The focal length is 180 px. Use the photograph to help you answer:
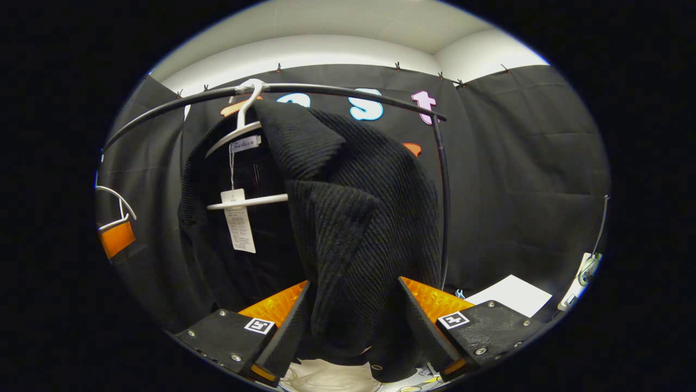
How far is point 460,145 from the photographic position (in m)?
0.965

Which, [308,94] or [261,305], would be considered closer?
[261,305]

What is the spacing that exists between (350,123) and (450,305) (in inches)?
7.25

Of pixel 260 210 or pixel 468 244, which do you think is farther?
pixel 468 244

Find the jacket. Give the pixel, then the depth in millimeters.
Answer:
[354,207], 107 millimeters

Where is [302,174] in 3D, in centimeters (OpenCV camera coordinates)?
(-3.5, -2.1, 12.2)

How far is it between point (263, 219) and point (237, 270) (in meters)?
0.138

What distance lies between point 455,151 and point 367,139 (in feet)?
3.672

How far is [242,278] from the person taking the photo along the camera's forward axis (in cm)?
23.9

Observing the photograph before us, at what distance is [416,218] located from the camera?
145 millimetres

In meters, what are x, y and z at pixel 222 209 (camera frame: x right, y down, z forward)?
(-0.210, 0.017, 0.226)

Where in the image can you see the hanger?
(239, 127)

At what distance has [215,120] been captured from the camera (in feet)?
2.403

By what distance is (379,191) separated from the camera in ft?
0.465

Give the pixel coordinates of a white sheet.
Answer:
(508, 294)

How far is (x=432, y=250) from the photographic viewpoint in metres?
0.139

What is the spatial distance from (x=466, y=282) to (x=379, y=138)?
1625 millimetres

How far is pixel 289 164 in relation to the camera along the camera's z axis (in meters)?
0.123

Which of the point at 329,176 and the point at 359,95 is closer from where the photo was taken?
the point at 329,176

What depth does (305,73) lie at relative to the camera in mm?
804
